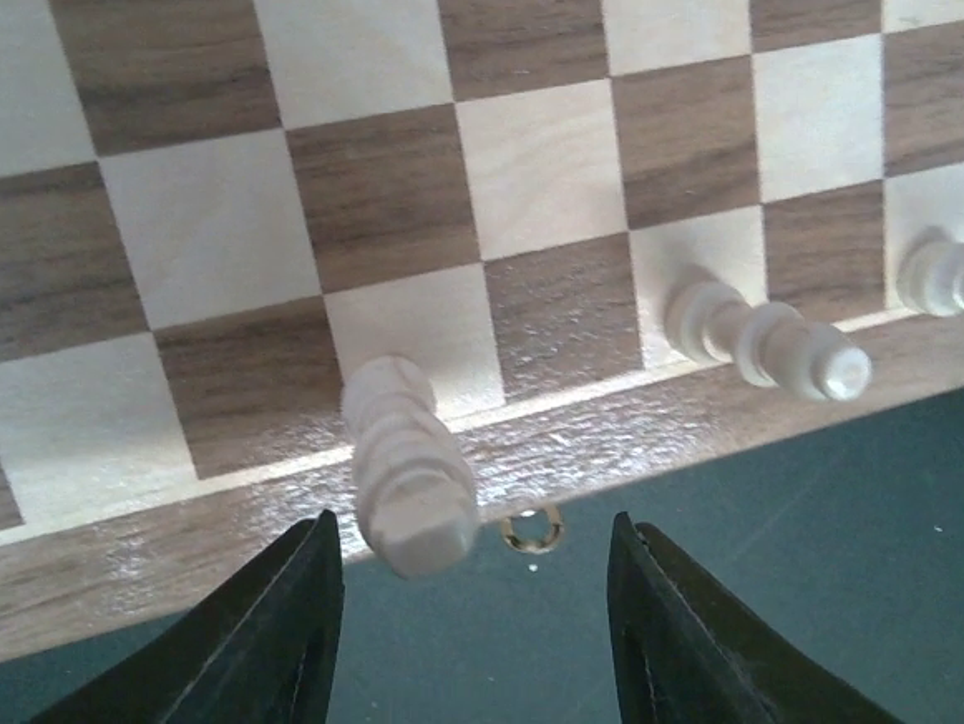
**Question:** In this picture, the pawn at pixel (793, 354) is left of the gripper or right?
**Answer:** Right

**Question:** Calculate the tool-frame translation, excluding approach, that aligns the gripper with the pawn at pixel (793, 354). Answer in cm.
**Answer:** 5.1 cm right / 2.3 cm up

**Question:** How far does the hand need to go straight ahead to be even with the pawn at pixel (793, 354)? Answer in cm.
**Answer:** 2.1 cm

